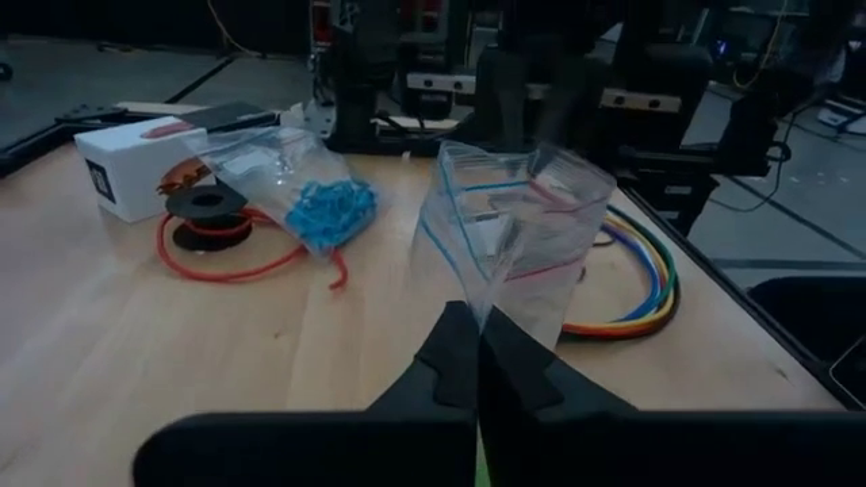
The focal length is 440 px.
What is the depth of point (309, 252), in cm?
39.3
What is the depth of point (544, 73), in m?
0.252
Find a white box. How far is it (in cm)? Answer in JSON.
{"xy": [130, 160], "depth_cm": 38.6}
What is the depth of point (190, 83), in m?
3.326
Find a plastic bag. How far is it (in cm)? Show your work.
Position in the image: (275, 163)
Endpoints: (234, 131), (360, 230)
Apparent size = sqrt((360 - 234)^2 + (230 - 131)^2) = 160 px
Real size: about 15.6 cm
Distance from the camera = focal length * real size / apparent size = 440 * 15.6 / 160 = 42.9 cm
